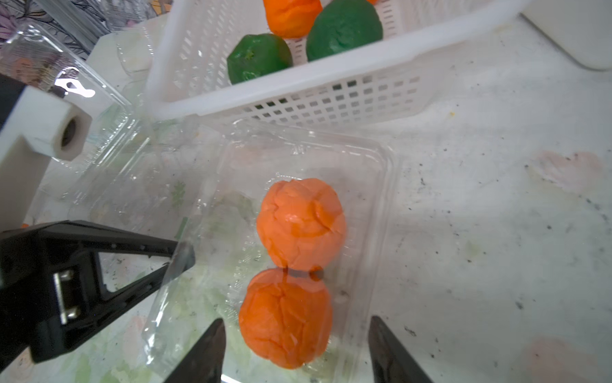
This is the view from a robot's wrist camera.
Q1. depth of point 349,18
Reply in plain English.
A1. Maybe 197 mm.

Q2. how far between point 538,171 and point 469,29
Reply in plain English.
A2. roughly 123 mm

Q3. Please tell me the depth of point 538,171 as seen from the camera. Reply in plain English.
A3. Approximately 179 mm.

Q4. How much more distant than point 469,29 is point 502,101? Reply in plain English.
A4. By about 84 mm.

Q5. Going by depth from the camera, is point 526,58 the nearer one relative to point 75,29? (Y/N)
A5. Y

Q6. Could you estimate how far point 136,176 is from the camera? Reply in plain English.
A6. Somewhere near 312 mm.

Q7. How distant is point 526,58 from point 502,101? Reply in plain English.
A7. About 46 mm apart.

